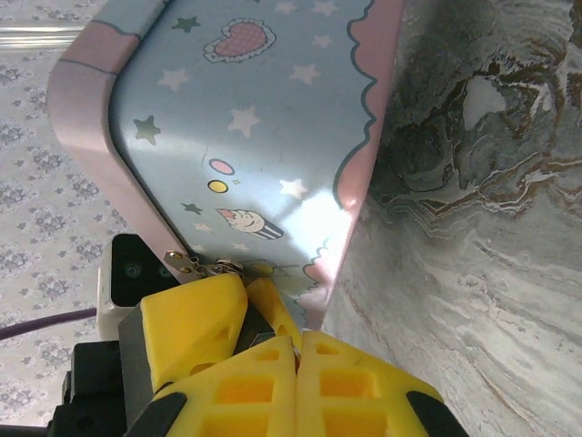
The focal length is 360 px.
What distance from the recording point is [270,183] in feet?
0.262

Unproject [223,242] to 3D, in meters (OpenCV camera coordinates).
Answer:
(-0.022, 0.007, 0.111)

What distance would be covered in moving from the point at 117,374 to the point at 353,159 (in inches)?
5.68

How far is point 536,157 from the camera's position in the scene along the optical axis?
10.9 centimetres

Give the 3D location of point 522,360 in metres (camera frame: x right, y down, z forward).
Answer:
(0.081, 0.050, 0.124)

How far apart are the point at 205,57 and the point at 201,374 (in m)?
0.067

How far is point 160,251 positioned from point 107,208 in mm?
606

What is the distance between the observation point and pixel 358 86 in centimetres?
7.5

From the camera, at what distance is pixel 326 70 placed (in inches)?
3.00

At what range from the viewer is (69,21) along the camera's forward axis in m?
0.659

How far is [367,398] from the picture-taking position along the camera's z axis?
6.3 cm

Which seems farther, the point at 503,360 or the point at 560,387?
the point at 503,360

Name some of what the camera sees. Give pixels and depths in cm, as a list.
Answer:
- padlock (254, 333): 11.5 cm
- small metal hasp (195, 264): 13.1 cm

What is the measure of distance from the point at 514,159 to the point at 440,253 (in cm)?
6.1

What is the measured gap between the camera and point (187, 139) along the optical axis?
0.250ft

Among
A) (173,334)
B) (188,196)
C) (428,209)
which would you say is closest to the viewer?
(188,196)

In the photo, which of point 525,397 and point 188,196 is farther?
point 525,397

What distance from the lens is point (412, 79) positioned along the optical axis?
173 millimetres
